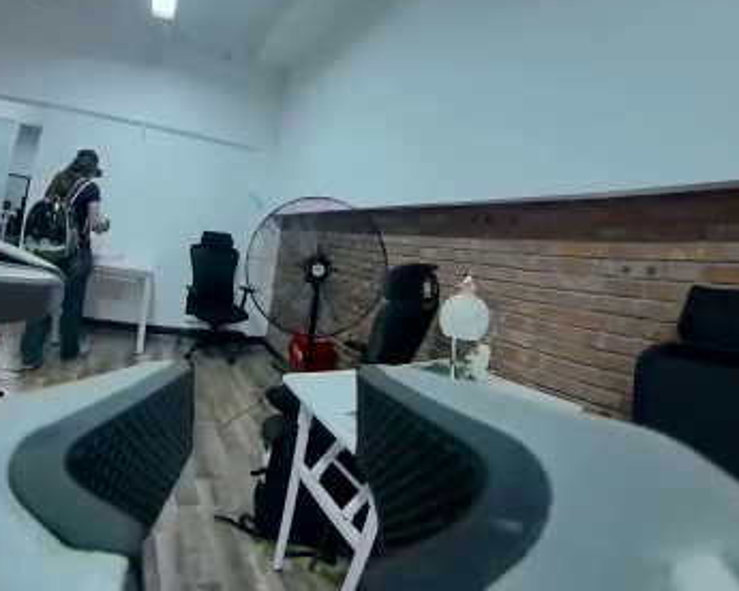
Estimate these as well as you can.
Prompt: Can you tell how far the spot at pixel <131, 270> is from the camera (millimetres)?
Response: 2322 millimetres

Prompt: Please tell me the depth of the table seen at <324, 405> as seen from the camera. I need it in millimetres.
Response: 947 millimetres

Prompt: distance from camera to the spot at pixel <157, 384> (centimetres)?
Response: 7.7 centimetres

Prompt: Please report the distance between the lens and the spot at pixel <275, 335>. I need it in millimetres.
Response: 3357 millimetres

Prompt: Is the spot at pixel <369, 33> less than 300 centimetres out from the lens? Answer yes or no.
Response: yes

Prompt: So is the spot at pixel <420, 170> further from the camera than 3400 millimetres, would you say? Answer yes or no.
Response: no

